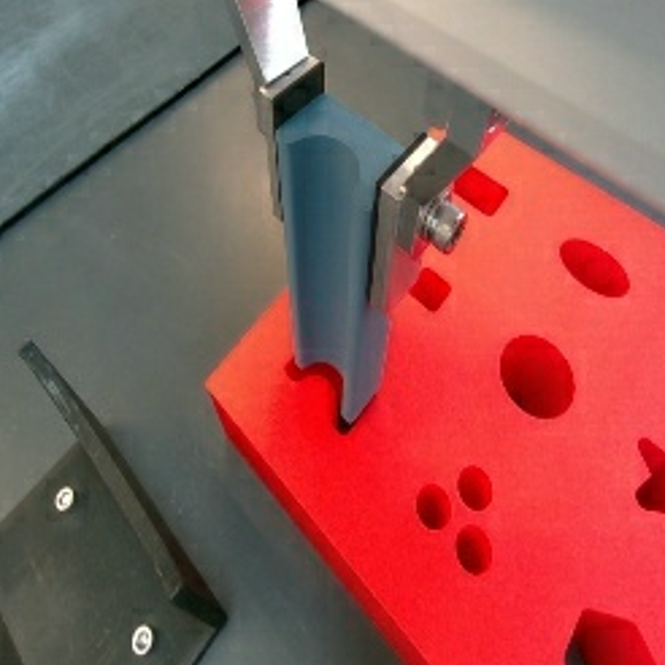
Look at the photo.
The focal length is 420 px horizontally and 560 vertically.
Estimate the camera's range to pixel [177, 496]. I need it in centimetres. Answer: 23.6
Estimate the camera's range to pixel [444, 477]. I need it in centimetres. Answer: 18.8
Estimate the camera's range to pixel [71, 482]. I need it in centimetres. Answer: 23.3
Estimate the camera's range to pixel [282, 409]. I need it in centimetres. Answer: 20.3
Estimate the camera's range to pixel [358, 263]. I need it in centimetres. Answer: 12.6
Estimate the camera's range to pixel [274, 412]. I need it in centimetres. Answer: 20.2
